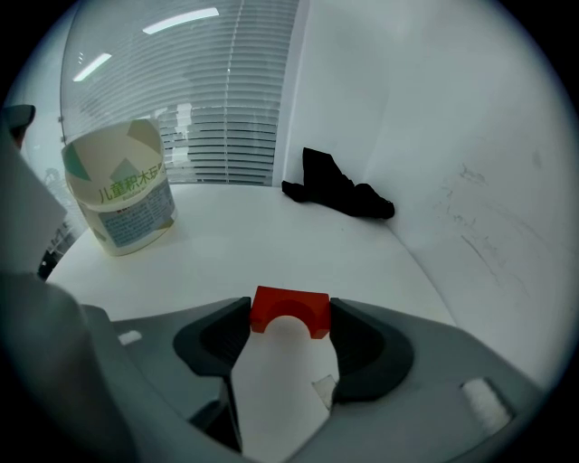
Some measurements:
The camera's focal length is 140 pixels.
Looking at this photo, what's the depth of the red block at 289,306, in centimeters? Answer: 9.5 cm or so.
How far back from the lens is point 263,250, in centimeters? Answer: Its depth is about 20.7 cm.
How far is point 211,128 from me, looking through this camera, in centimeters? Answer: That's 32.5 cm.
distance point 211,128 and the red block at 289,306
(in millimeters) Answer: 496 mm
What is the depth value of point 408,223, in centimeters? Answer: The camera is 26.8 cm from point 408,223.
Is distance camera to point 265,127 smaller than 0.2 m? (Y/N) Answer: N
